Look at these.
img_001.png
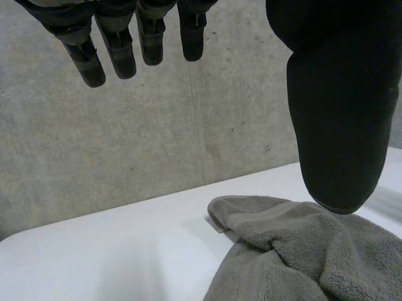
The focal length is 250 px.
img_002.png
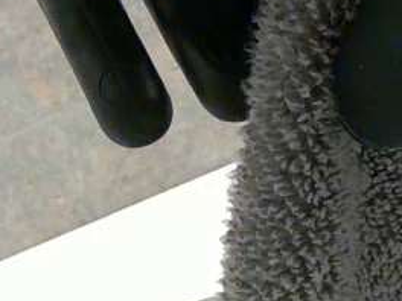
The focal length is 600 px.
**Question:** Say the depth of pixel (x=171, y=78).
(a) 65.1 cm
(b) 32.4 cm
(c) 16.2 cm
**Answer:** a

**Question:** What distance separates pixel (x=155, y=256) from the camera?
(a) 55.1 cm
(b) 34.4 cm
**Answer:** a

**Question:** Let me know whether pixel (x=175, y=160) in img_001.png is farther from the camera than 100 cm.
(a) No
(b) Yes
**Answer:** a

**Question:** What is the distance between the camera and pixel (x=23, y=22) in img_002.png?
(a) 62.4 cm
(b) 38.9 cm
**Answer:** a

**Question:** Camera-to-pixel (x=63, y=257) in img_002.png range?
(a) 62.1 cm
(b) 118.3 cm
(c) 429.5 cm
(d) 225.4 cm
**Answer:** a

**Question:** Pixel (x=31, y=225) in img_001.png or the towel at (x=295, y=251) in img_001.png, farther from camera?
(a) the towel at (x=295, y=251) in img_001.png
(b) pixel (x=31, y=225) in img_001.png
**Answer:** b

